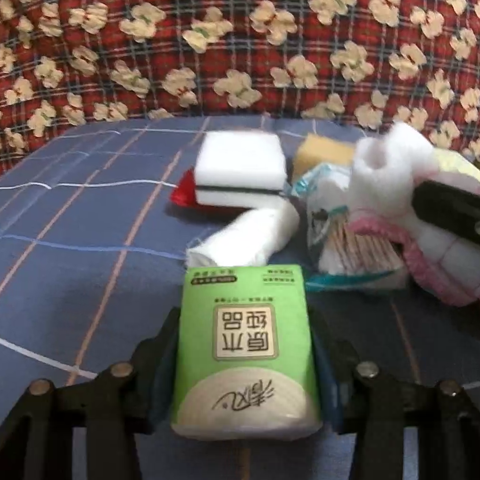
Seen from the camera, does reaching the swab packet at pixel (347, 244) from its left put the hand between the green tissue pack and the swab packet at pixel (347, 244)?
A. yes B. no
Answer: A. yes
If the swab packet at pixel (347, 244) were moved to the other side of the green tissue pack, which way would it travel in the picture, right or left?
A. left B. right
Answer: A. left
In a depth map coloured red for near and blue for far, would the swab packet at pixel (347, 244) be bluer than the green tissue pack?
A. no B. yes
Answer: B. yes
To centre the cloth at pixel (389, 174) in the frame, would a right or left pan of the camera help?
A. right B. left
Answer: A. right
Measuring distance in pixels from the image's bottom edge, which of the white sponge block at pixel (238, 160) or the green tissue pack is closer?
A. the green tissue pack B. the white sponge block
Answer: A. the green tissue pack
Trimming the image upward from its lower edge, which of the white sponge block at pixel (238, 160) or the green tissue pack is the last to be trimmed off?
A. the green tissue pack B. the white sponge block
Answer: B. the white sponge block
